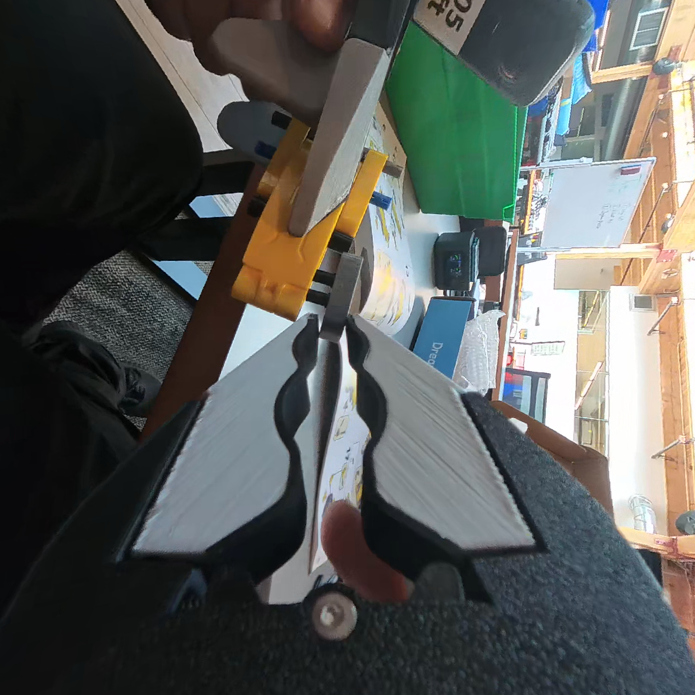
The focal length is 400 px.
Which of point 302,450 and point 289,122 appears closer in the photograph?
point 289,122

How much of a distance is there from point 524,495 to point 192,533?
0.06 m

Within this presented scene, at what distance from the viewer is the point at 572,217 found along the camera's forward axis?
328.8cm

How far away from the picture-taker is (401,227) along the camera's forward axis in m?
0.37

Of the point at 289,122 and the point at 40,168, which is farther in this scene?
the point at 40,168

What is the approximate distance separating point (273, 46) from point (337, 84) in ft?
0.10

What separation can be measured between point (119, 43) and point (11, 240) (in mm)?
215

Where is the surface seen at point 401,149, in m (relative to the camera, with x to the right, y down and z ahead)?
(0.052, -0.190, 0.398)

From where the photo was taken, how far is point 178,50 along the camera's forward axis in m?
0.97

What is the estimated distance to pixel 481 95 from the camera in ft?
1.06

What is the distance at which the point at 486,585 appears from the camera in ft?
0.19

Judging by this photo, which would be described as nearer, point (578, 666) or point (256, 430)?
point (578, 666)

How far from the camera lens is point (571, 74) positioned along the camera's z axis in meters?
2.69

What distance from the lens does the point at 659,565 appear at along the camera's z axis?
4.708 feet

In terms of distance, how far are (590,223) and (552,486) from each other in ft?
12.66

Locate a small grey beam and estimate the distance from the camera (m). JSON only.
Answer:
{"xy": [337, 295], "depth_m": 0.145}

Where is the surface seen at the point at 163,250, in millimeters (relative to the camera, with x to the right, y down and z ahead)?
(-403, -209, 874)

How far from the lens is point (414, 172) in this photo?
428 mm
